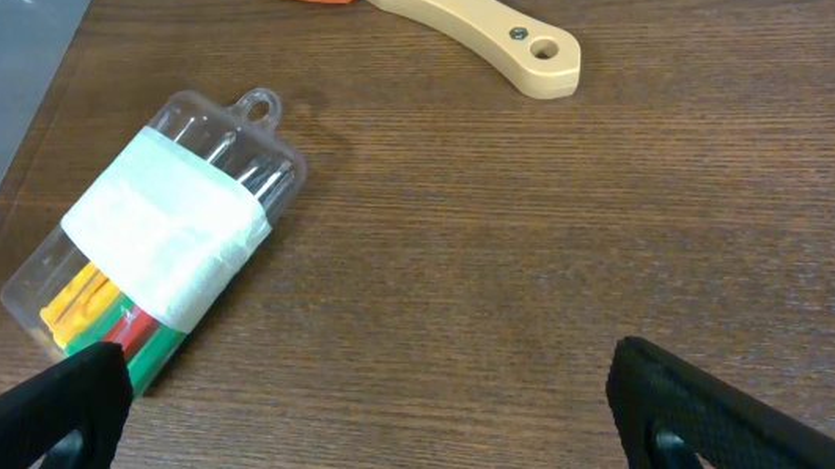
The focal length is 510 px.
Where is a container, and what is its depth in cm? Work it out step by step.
Position in the image: (153, 241)
Edges: (58, 358), (269, 89)
Size in pixels = √((269 − 58)² + (358 − 89)²) = 342 px
Physical size ≈ 12.5 cm
Depth = focal length × physical size ÷ size in pixels = 510 × 12.5 ÷ 342 = 18.6 cm
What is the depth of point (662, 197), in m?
0.181
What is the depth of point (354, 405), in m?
0.169
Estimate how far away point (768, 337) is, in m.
0.156
